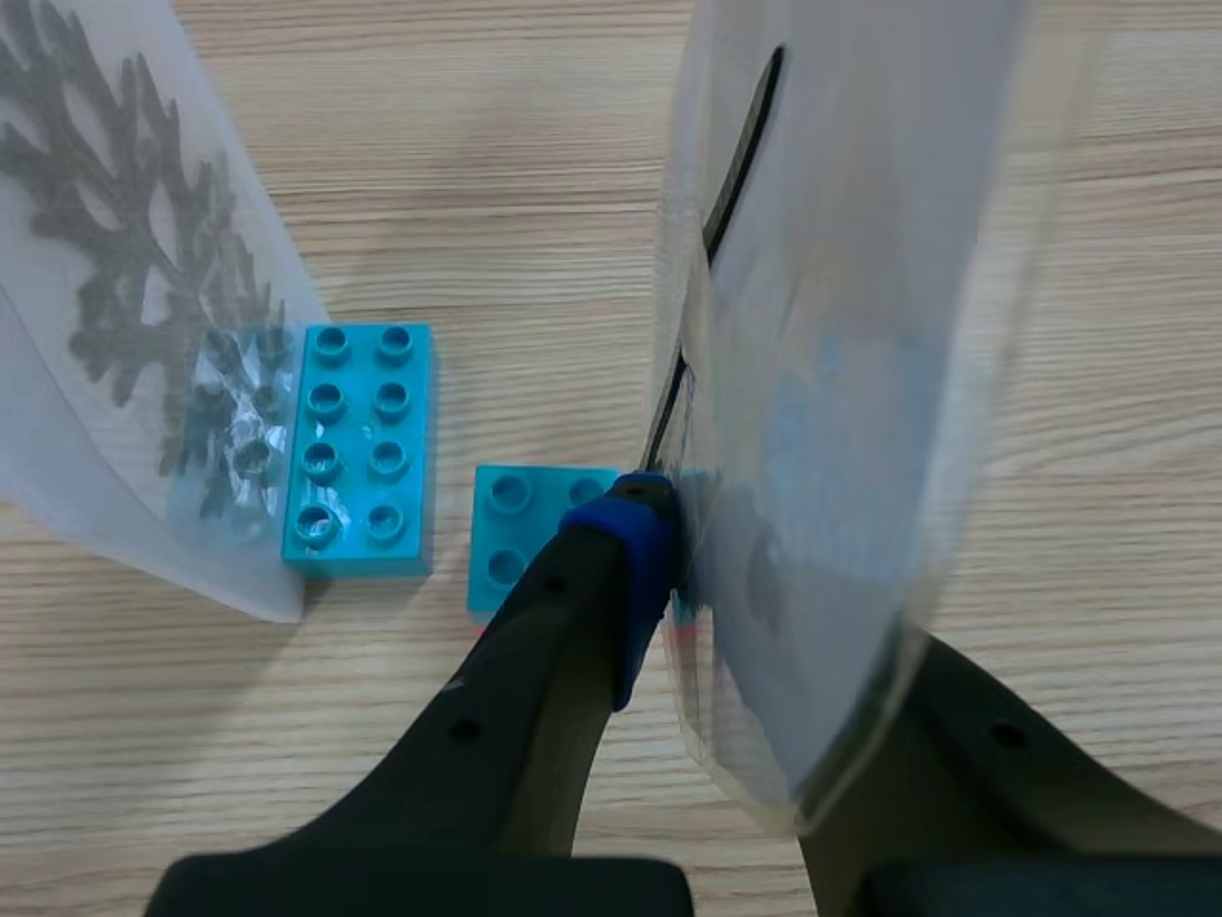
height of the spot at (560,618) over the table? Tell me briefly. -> Measured up from the table, the spot at (560,618) is at 90 mm.
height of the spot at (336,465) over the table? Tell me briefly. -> The spot at (336,465) is 28 mm above the table.
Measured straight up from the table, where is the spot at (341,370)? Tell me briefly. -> Measured up from the table, the spot at (341,370) is at 25 mm.
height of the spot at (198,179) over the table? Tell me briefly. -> The spot at (198,179) is 87 mm above the table.
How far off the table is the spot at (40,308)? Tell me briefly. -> Measured up from the table, the spot at (40,308) is at 111 mm.
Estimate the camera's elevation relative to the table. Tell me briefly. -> The lens's height over the table is 192 mm.
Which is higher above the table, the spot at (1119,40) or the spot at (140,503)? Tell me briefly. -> Of the spot at (1119,40) and the spot at (140,503), the spot at (140,503) is higher.
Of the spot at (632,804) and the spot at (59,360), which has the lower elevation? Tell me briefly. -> Of the spot at (632,804) and the spot at (59,360), the spot at (632,804) is lower.
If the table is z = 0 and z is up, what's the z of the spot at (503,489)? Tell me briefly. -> Measured up from the table, the spot at (503,489) is at 19 mm.
